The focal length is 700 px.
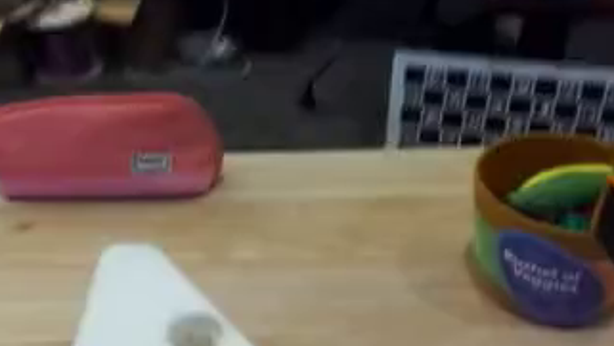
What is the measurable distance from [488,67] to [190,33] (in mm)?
2061

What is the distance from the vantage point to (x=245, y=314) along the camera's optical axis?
54.9cm

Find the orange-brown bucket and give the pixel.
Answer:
[557, 249]

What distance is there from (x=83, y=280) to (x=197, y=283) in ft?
0.324

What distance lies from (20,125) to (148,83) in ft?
8.202

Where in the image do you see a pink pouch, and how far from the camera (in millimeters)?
(98, 146), 659 millimeters

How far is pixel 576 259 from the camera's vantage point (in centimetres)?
48.2

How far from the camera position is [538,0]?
1495 millimetres

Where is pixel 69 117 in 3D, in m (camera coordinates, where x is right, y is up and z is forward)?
(-0.226, 0.053, 0.654)

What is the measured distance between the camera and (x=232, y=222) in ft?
2.136

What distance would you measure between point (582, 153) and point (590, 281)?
0.407 feet

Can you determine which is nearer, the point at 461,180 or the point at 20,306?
the point at 20,306

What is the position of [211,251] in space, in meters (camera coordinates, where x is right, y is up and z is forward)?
(-0.085, -0.069, 0.615)

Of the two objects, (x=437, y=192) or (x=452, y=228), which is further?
(x=437, y=192)

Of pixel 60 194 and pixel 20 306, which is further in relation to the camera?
pixel 60 194

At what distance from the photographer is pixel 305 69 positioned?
10.441 ft

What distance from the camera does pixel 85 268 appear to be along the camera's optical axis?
0.601 metres

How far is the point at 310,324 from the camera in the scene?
0.538m

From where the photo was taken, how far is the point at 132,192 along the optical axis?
0.680 m
